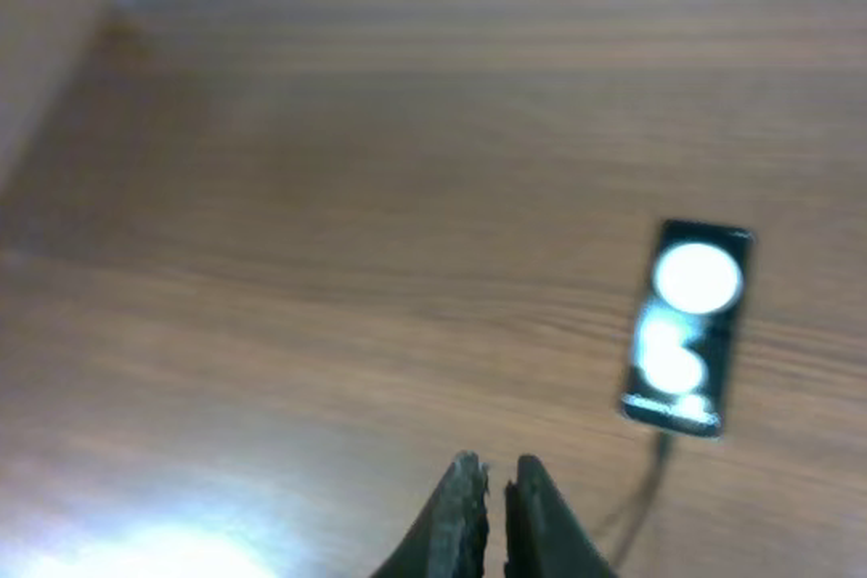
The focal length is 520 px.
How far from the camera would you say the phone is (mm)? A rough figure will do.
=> About 401 millimeters.
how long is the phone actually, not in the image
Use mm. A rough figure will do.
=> About 167 millimeters.
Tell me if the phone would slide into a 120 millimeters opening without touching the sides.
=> Yes.
